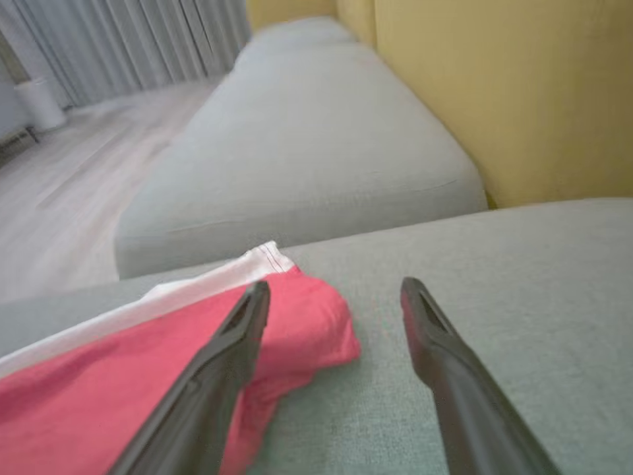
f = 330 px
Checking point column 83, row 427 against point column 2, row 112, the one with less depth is point column 83, row 427.
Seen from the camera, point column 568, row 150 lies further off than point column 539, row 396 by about 222 millimeters.
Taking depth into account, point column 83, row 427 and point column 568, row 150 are 516 millimeters apart.
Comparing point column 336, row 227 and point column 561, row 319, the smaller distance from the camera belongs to point column 561, row 319.
